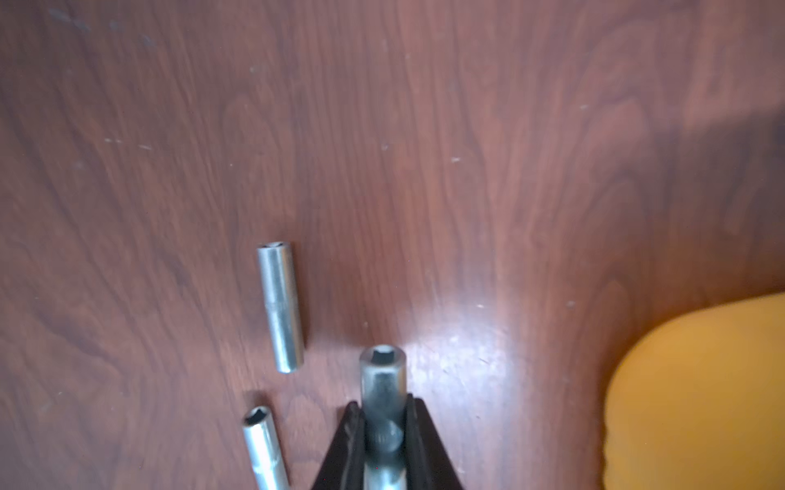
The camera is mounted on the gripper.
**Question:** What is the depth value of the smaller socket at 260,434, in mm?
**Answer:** 119mm

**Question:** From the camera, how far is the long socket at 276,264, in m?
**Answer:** 0.103m

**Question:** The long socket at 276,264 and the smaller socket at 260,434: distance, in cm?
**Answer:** 7.3cm

